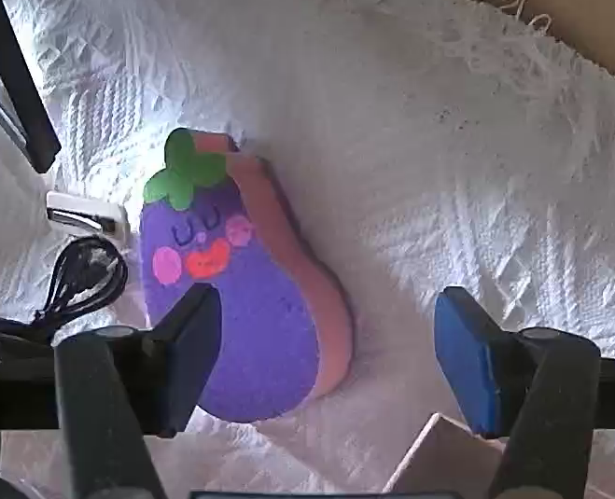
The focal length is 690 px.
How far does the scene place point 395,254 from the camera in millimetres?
238

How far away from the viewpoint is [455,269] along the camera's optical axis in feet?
0.74

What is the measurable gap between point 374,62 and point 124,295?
154 mm

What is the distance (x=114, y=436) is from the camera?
7.3 centimetres

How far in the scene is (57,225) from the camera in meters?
0.33

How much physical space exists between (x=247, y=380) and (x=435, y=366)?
65 millimetres

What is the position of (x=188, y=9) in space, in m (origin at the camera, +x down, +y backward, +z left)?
(-0.095, -0.265, 0.048)

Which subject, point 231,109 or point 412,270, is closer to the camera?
point 412,270

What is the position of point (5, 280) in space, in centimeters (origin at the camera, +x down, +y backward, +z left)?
(1.8, -32.0, 14.7)

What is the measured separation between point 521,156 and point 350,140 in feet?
0.19

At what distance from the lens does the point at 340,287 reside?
9.93 inches

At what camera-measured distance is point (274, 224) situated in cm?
24.9

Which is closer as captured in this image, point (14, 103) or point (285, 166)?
point (14, 103)

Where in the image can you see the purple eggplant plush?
(235, 290)

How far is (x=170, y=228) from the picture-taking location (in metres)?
0.25

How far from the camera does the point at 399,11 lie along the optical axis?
22.8 cm

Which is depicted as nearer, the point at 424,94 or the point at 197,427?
the point at 424,94

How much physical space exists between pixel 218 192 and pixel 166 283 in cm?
4.1
